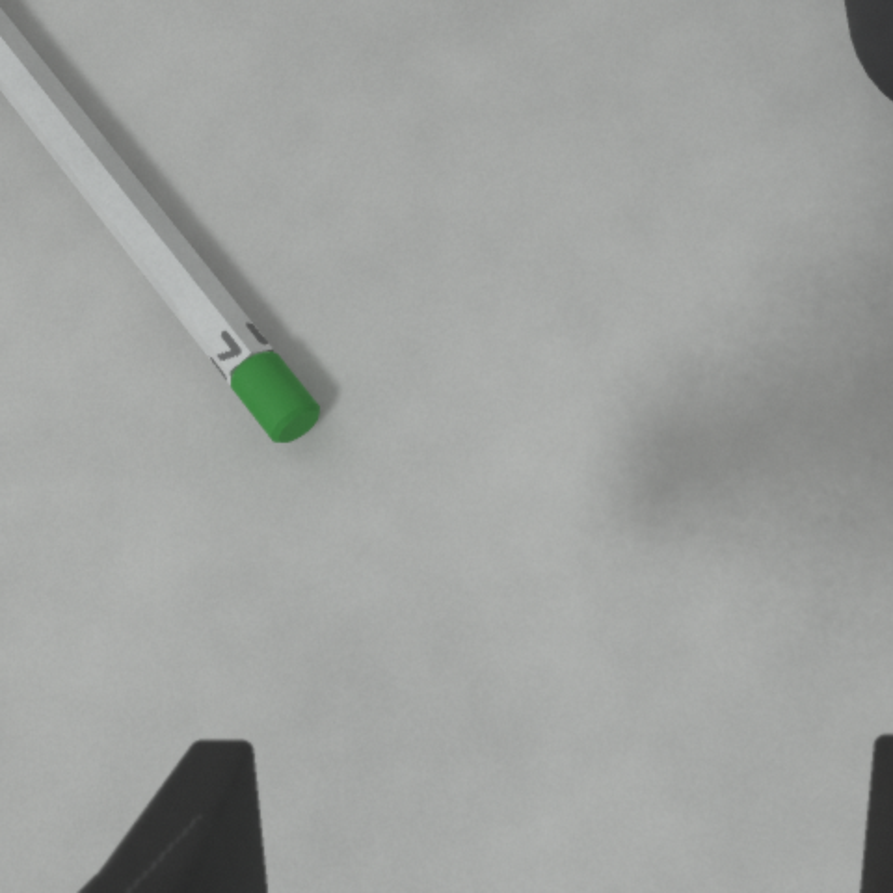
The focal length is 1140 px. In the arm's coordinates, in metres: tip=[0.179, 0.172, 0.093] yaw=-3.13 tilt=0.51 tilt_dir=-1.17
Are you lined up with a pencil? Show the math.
Pencil: pixel (155, 242)
Spot straight below the gripper: (661, 742)
Gap right in the image ≈ -0.092 m
Gap up in the image ≈ 0.091 m
Image right, in the arm's axes = (cos(yaw), sin(yaw)) = (cos(-3.13), sin(-3.13)) = (-1.000, -0.012)
Image up, in the arm's axes = (-sin(yaw), cos(yaw)) = (0.012, -1.000)
Move = gap right × image right + gap up × image up = -0.092 × (-1.000, -0.012) + 0.091 × (0.012, -1.000) = (0.093, -0.090) m
New position = tip + move = (0.179, 0.172) + (0.093, -0.090) = (0.272, 0.082) m
Length of the move = √(0.093² + (-0.090)²) = 0.129 m
Lined up (within 0.02 m)? 0.129 ≥ 0.02, so no
